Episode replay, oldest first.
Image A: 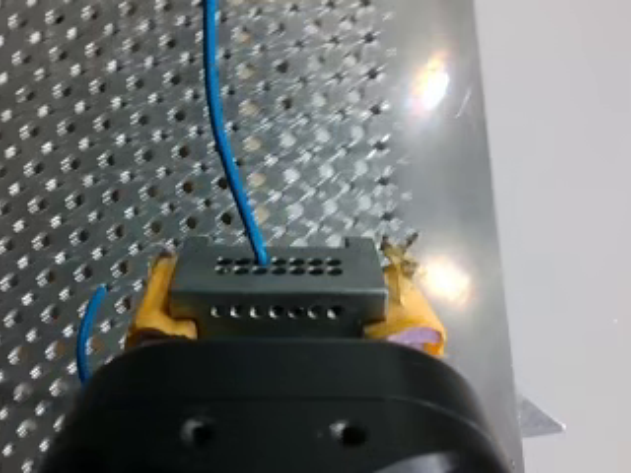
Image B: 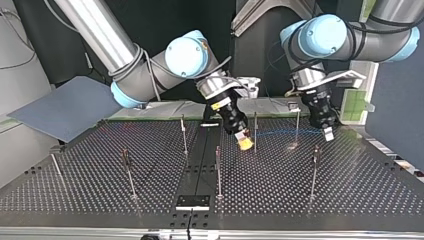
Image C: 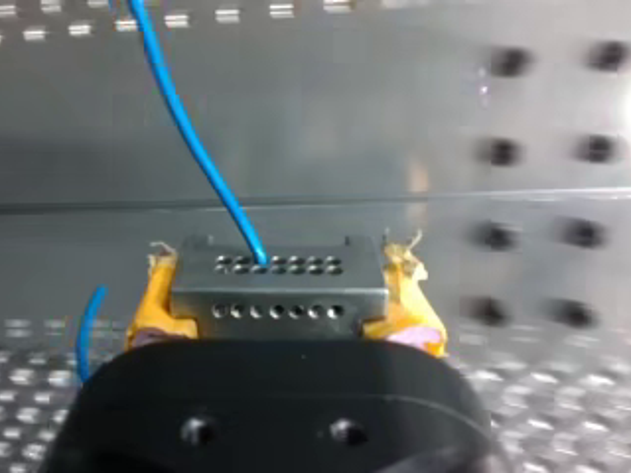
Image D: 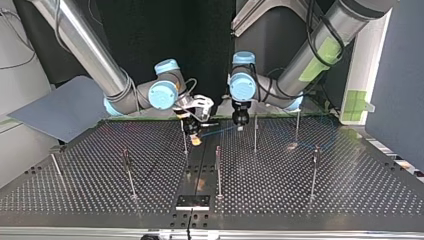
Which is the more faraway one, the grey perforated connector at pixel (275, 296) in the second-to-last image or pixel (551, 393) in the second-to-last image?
Pixel (551, 393) in the second-to-last image.
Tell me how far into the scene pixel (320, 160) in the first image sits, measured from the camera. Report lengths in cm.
34.9 cm.
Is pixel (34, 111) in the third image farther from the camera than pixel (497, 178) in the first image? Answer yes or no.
No.
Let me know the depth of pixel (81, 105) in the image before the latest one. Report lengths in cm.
24.3 cm.
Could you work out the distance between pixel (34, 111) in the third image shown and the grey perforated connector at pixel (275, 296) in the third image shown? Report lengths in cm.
18.5 cm.
